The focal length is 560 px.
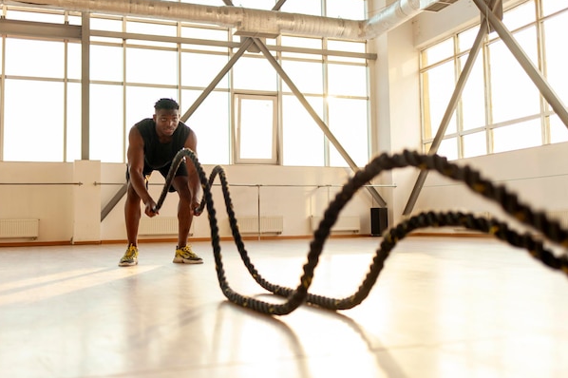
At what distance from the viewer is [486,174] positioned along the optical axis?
9250mm

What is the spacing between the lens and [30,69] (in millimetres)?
9642

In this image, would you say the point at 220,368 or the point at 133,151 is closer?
the point at 220,368

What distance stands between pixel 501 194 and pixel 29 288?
275cm

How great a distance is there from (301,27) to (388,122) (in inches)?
113

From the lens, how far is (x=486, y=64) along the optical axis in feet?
31.8

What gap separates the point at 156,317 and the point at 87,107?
26.5 ft

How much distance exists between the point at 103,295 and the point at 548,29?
830 cm

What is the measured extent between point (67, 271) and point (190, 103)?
22.4ft

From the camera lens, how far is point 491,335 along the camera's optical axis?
1590mm

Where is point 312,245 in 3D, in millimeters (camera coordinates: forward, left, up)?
(1476, -74, -149)

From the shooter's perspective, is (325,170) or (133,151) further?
(325,170)

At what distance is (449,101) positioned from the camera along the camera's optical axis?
9681 mm

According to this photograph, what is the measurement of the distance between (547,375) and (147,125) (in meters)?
3.45

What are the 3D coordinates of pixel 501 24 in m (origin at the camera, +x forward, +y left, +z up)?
(8.06, -3.14, 2.37)

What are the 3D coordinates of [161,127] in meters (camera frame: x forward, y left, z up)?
(3.94, 0.86, 0.43)

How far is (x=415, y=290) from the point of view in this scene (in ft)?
8.62

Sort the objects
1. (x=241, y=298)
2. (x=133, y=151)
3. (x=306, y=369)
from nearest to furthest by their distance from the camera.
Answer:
1. (x=306, y=369)
2. (x=241, y=298)
3. (x=133, y=151)

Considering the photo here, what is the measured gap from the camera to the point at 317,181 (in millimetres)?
10899

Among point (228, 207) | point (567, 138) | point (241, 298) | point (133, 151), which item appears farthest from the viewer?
point (567, 138)

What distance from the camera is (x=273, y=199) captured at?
10.6 m

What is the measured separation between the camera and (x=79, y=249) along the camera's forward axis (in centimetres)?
746

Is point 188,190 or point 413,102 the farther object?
point 413,102
